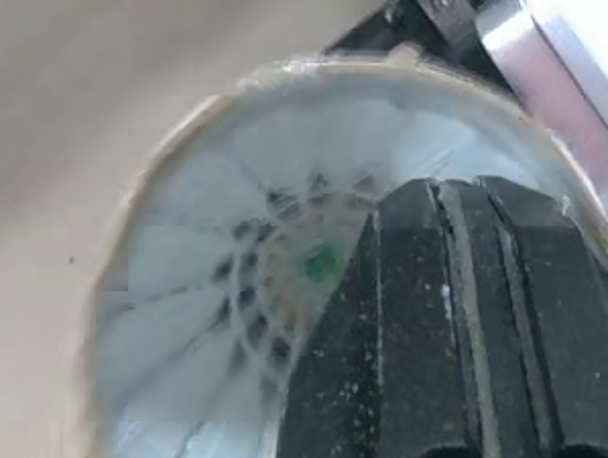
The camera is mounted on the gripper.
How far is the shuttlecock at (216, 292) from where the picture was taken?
13.7 centimetres.
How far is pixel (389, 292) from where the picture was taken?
6.9 centimetres.
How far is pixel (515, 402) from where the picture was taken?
6.1 centimetres.
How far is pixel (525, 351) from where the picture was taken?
6.4 centimetres.
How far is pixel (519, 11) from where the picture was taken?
14.5 centimetres.
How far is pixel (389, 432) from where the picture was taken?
6.0 centimetres.
